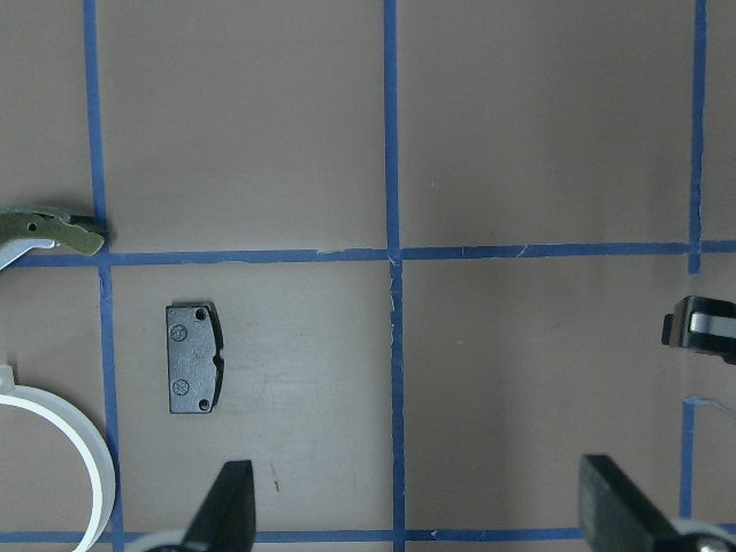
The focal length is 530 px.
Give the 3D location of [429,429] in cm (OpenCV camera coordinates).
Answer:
(4.7, 12.9, 44.5)

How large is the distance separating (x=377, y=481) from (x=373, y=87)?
32.4 cm

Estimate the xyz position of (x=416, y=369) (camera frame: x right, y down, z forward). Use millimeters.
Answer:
(36, 79, 441)

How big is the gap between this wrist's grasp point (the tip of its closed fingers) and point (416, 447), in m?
0.300

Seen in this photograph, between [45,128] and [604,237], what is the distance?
0.462 meters

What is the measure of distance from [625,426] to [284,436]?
0.284 metres

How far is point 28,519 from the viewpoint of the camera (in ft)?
1.491

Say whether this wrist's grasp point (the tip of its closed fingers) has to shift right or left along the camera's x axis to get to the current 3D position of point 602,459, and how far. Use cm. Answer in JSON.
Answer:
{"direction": "right", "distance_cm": 4.8}

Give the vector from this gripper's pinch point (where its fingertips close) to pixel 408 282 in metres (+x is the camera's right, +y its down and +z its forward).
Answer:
(0.017, -0.052, 0.275)

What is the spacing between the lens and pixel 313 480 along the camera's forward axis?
45.0 cm

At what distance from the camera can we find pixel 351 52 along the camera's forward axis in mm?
422

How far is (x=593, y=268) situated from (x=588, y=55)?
0.554 ft

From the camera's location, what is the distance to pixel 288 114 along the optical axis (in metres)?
0.426

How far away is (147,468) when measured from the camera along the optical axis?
450mm

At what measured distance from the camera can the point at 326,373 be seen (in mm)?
442

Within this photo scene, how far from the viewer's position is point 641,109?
0.422 meters

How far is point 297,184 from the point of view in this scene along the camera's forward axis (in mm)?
431

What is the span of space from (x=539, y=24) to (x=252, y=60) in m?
0.229

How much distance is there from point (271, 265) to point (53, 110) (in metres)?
0.216

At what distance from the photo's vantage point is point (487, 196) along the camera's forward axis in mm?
429

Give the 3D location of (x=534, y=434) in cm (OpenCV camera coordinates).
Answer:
(13.5, 13.3, 44.4)

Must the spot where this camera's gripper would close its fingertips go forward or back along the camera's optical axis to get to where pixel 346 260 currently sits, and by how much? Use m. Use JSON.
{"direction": "forward", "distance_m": 0.275}
